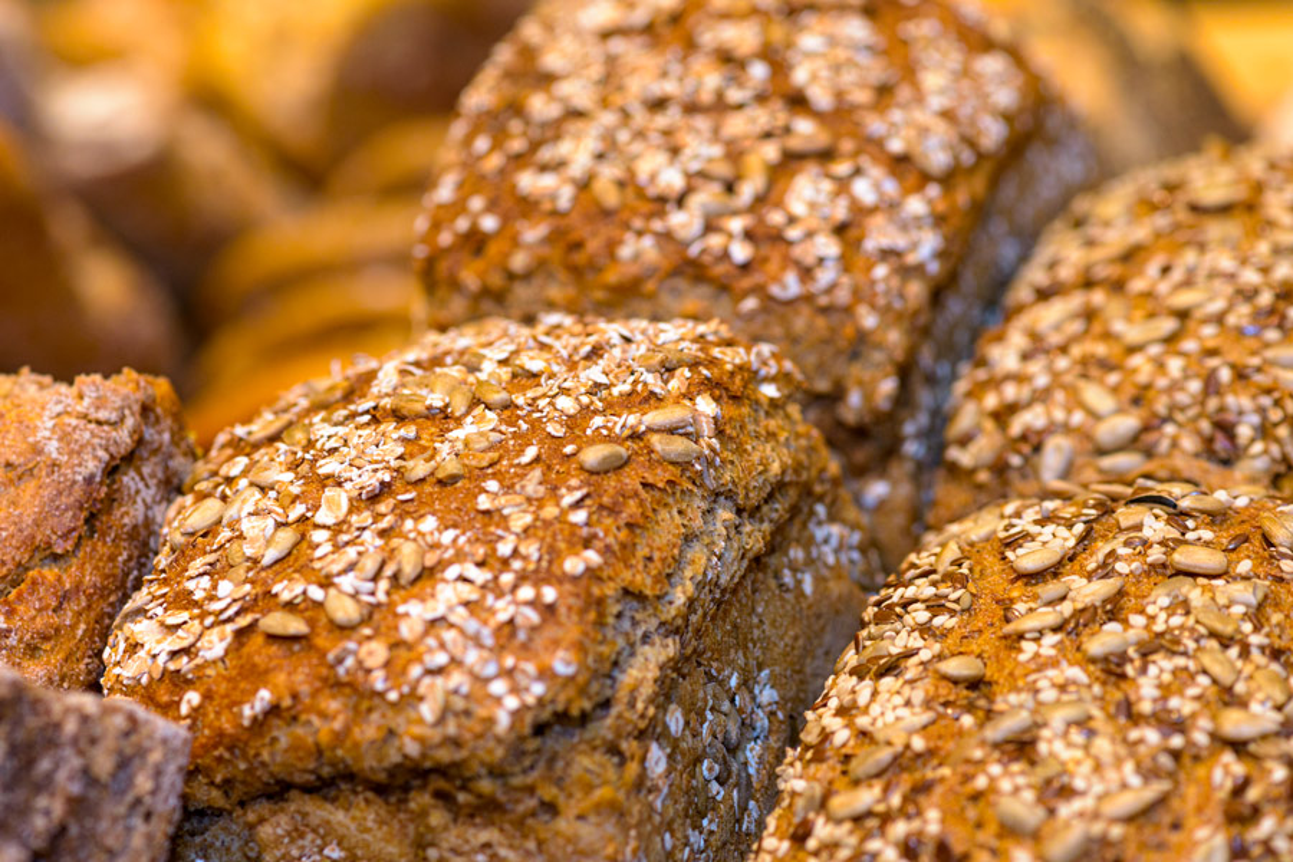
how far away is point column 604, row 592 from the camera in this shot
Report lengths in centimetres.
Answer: 26.9 centimetres
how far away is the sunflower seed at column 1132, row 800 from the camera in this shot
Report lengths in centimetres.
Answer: 24.8 centimetres
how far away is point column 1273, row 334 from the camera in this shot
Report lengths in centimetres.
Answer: 33.5 centimetres
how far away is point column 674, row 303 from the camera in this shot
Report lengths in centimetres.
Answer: 35.8 centimetres
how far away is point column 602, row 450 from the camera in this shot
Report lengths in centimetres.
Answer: 28.6 centimetres
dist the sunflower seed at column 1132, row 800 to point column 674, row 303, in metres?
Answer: 0.164 metres
